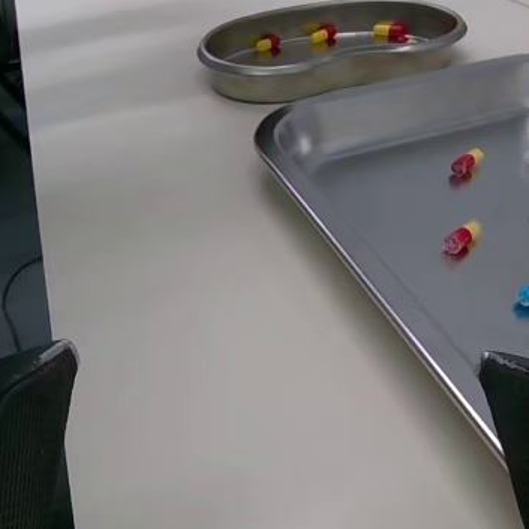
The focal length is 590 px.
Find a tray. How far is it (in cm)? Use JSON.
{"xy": [303, 71], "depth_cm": 35.6}
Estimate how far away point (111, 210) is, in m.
0.29
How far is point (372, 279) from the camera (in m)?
0.20
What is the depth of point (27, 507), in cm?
7.8
